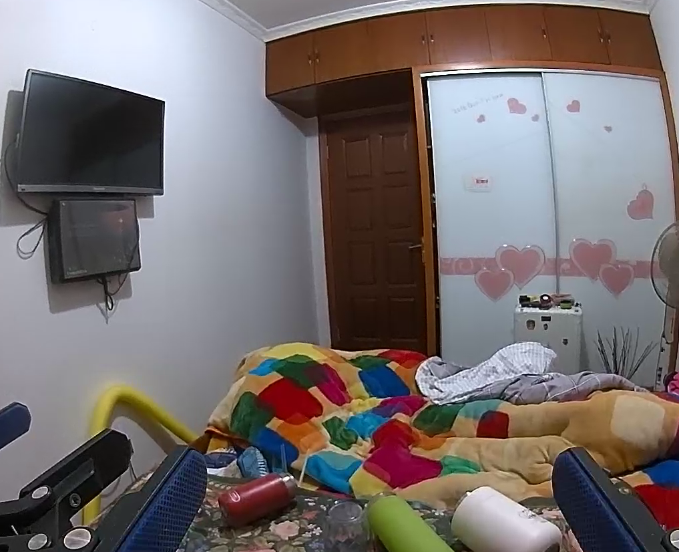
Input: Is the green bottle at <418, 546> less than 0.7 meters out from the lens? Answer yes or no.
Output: yes
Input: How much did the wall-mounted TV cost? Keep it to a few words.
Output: Can't tell from the photo
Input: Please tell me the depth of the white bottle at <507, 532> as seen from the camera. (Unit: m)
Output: It's 0.38 meters away.
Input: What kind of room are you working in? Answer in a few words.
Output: A bedroom
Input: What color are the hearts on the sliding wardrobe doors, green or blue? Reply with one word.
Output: Pink
